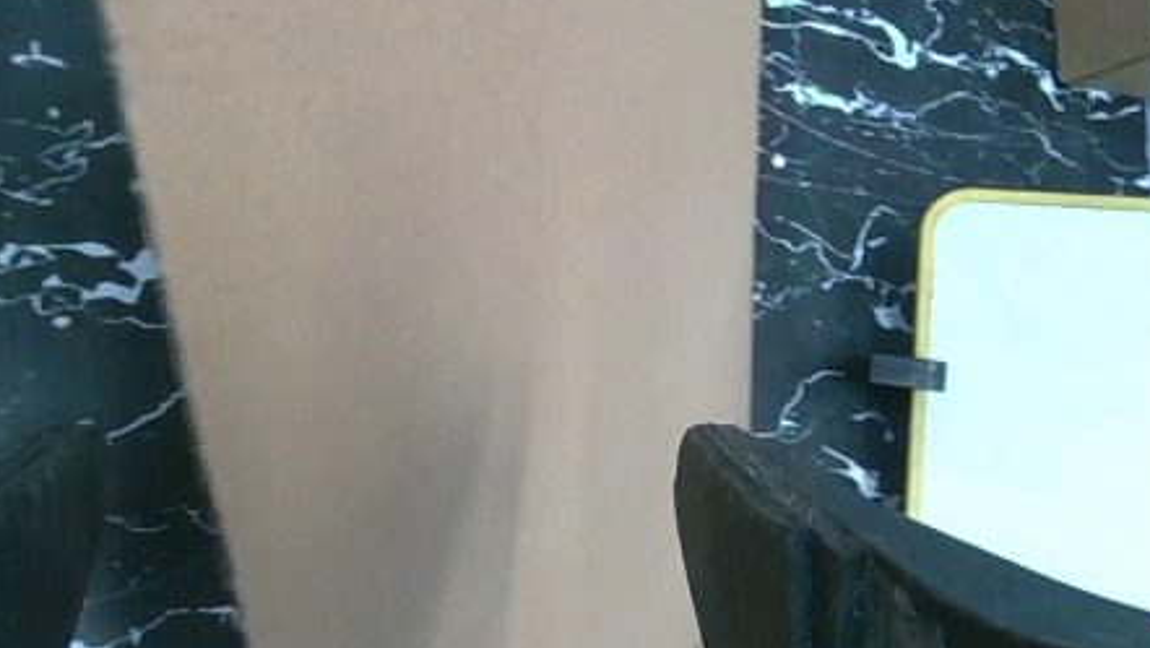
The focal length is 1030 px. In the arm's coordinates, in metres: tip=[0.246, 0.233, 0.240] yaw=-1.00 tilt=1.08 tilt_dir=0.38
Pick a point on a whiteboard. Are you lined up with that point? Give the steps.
Whiteboard: pixel (1094, 443)
Where the gripper would land if it went straight down: (373, 446)
Offset right in the picture ≈ 0.366 m
Offset up in the picture ≈ 0.016 m
Picture right, in the arm's axes = (cos(yaw), sin(yaw)) = (cos(-1.00), sin(-1.00)) = (0.540, -0.841)
Picture up, in the arm's axes = (-sin(yaw), cos(yaw)) = (0.841, 0.540)
Move = offset right × picture right + offset up × picture up = 0.366 × (0.540, -0.841) + 0.016 × (0.841, 0.540) = (0.211, -0.299) m
Target = tip + move = (0.246, 0.233) + (0.211, -0.299) = (0.457, -0.066) m
Length of the move = √(0.211² + (-0.299)²) = 0.366 m
Lined up (within 0.02 m)? 0.366 ≥ 0.02, so no
